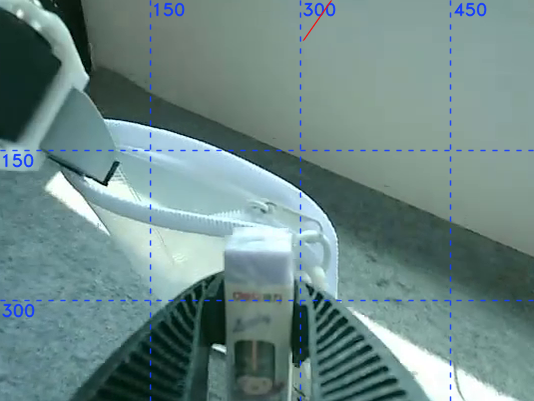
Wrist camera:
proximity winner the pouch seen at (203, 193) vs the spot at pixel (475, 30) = The pouch seen at (203, 193)
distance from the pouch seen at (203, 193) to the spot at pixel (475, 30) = 32.5 cm
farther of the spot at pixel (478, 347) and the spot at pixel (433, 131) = The spot at pixel (433, 131)
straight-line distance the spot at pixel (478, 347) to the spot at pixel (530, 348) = 4.5 cm
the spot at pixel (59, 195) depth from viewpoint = 49.1 cm
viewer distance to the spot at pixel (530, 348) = 36.4 cm
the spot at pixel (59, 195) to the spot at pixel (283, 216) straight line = 37.7 cm
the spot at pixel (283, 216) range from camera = 19.1 cm
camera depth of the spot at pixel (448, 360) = 35.1 cm
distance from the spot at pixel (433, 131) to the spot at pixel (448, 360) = 22.9 cm
